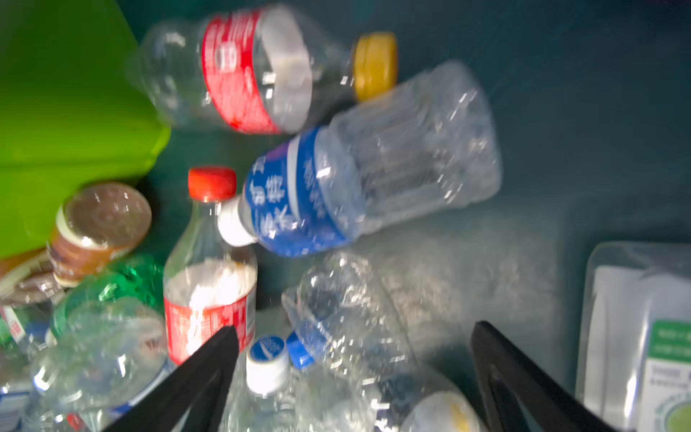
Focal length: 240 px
Q1. Does the orange cap at pixel (212, 182) fail to be farther from the camera than the bottle at pixel (404, 158)?
A1. no

Q2. If the orange cap at pixel (212, 182) slid straight toward the gripper, which way would it move across this image, right or left?
A2. right

Q3. Pick the item nearer the photo's right edge: the bottle at pixel (404, 158) or the orange cap at pixel (212, 182)?
A3. the bottle

Q4. If a depth cutoff kept only the closer of the orange cap at pixel (212, 182) and the bottle at pixel (404, 158), would the orange cap at pixel (212, 182) be kept?
A4. no

